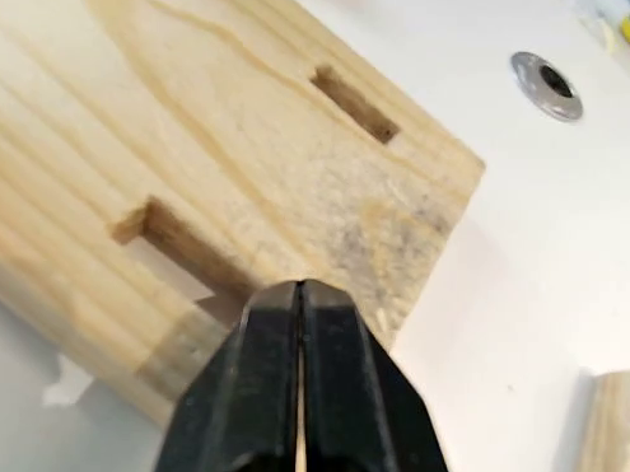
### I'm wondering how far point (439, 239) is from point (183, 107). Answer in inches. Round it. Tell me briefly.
Around 4 in.

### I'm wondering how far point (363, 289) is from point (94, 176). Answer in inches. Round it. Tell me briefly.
Around 3 in.

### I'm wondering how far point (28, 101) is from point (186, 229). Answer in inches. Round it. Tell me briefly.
Around 2 in.

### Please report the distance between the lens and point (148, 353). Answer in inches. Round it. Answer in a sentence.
It's 3 in away.

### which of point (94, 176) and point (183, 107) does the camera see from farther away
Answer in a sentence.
My answer is point (183, 107).

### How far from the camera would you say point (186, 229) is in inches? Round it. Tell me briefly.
4 in, roughly.

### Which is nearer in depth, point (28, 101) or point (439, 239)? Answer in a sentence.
It's point (28, 101).

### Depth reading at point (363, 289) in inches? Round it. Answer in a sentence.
I'd estimate 5 in.

